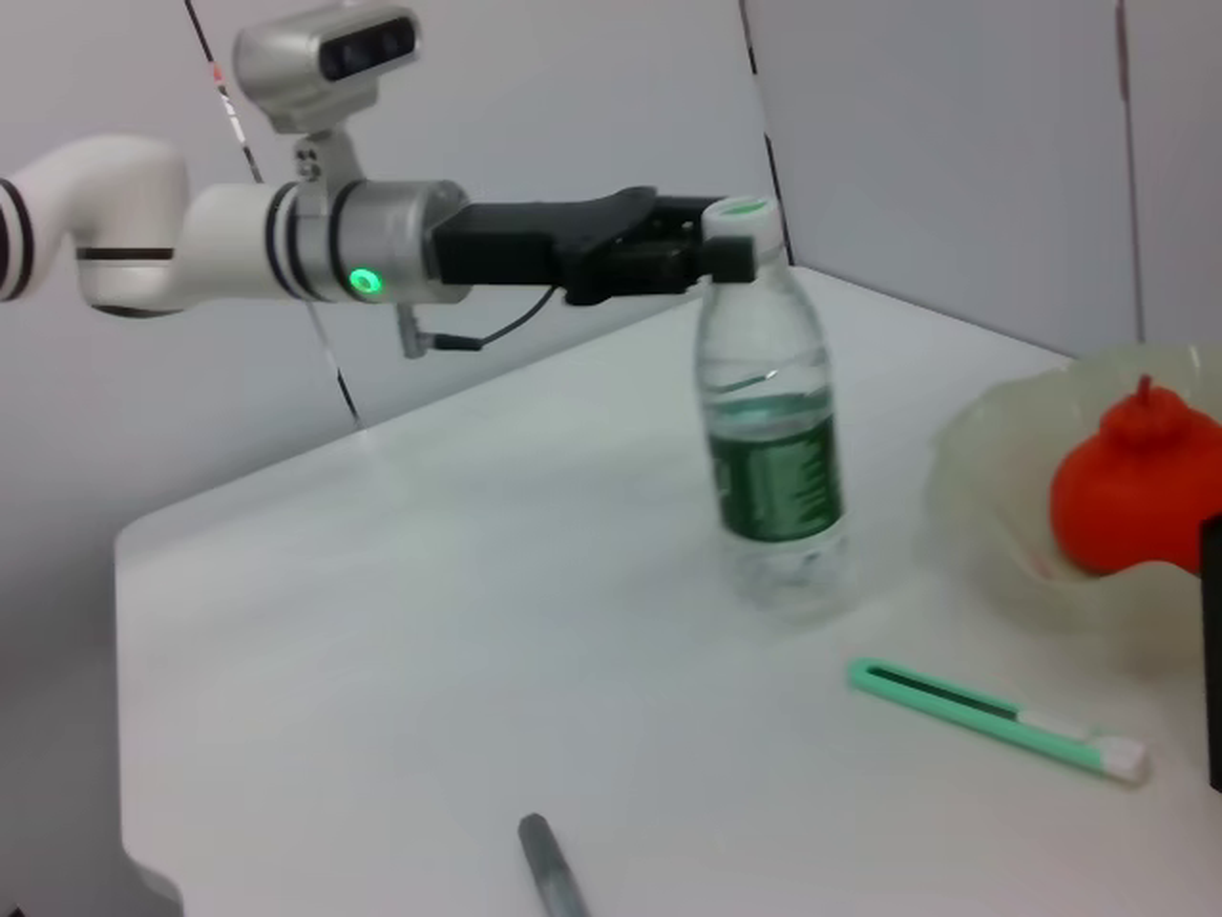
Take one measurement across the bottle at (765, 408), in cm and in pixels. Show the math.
Actual size ≈ 5.7 cm
Edge pixels: (704, 414), (833, 402)
Apparent size = √((833 − 704)² + (414 − 402)²) = 130 px
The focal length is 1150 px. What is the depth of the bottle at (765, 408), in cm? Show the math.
Distance from the camera = focal length × actual size / apparent size = 1150 × 5.7 / 130 = 50.4 cm
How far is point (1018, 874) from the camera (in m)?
0.401
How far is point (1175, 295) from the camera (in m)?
0.625
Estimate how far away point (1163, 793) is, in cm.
41.5
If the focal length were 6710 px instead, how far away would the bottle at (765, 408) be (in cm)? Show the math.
Distance from the camera = focal length × actual size / apparent size = 6710 × 5.7 / 130 = 294.2 cm
